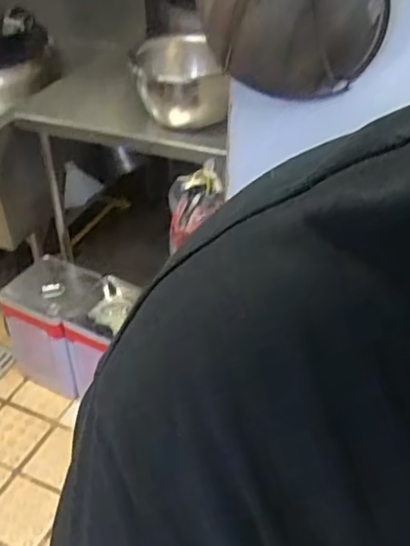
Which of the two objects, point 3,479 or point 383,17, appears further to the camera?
point 3,479

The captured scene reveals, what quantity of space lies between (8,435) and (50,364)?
253 millimetres

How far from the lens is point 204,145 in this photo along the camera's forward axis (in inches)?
60.23

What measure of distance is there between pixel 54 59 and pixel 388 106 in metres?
1.463

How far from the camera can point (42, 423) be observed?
5.716 feet

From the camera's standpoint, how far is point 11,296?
172.5 centimetres

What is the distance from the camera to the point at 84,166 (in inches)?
75.51

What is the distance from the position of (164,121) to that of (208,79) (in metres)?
0.162

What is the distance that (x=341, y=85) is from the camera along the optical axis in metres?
0.829

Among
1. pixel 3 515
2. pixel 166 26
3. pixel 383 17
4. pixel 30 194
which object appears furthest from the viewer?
pixel 166 26

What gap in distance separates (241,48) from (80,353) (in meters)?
1.252

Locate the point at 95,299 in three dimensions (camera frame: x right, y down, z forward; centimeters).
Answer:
(-32.0, 8.1, 172.4)

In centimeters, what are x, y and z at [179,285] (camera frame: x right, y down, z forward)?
(-0.7, 0.4, 16.5)

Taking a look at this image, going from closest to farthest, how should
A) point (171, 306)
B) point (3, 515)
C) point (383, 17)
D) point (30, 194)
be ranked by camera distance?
point (171, 306)
point (383, 17)
point (3, 515)
point (30, 194)

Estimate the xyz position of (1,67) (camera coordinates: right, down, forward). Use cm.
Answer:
(-60.2, -59.6, 181.0)

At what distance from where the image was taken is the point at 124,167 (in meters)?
2.055

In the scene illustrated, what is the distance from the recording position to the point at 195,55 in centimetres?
156.2

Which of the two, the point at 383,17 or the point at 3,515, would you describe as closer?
the point at 383,17

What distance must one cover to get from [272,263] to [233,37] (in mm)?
723

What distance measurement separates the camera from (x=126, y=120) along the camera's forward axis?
165.3cm

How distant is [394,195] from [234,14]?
704 millimetres

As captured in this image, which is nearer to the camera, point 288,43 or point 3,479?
point 288,43

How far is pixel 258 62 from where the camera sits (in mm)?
839
